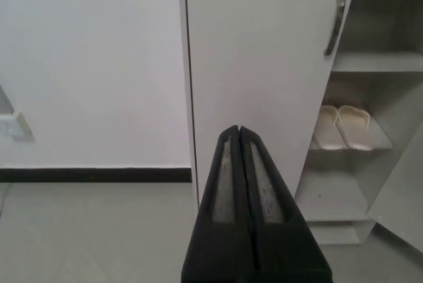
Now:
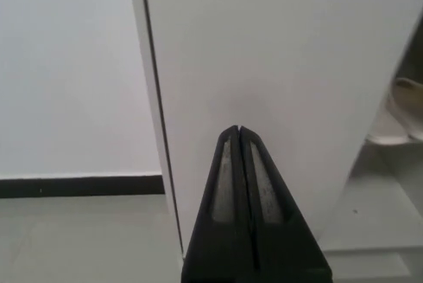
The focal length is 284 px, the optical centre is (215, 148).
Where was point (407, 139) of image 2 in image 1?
[343, 146]
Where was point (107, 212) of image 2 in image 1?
[141, 194]
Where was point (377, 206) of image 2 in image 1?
[335, 192]
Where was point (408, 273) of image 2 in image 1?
[358, 241]
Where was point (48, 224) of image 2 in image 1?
[99, 201]
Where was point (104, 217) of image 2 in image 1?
[140, 197]
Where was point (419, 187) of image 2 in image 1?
[364, 179]
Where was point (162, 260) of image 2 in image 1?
[183, 228]
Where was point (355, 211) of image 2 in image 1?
[319, 195]
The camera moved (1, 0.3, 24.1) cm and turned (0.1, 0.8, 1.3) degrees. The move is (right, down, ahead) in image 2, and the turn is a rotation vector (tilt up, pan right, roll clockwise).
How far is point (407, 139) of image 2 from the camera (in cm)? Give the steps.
Same point in image 1: (343, 146)
Lens distortion: small
Without the rotation = (343, 146) rotated by (-0.1, -0.8, -1.3) degrees = (338, 144)
Disparity in x = 338 − 407 = -69 px
Pixels from centre = 338 − 215 = 123 px
Depth = (focal length × move right − pixels from centre × move ahead) ÷ disparity = (284 × 1 − 123 × 24.1) ÷ (-69) = (284 − 2964.3) ÷ (-69) = -2680.3 ÷ (-69) = 38.8 cm
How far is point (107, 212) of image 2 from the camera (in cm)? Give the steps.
Same point in image 1: (141, 194)
Lens distortion: small
Without the rotation = (141, 194) rotated by (-0.1, -0.8, -1.3) degrees = (138, 196)
Disparity in x = 138 − 107 = 31 px
Pixels from centre = 138 − 215 = -77 px
Depth = (focal length × move right − pixels from centre × move ahead) ÷ disparity = (284 × 1 − (-77) × 24.1) ÷ 31 = (284 − (-1855.7)) ÷ 31 = 2139.7 ÷ 31 = 69.0 cm
